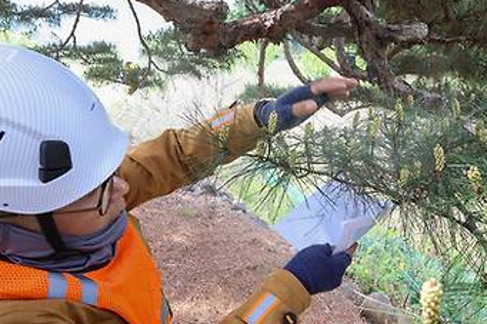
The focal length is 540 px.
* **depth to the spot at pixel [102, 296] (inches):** 23.9
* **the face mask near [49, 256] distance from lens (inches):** 23.6
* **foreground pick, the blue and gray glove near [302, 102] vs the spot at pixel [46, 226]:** spot at pixel [46, 226]
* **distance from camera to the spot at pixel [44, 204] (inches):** 22.9
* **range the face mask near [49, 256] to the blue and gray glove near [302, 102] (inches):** 16.4
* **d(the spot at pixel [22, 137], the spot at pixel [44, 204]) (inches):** 3.0
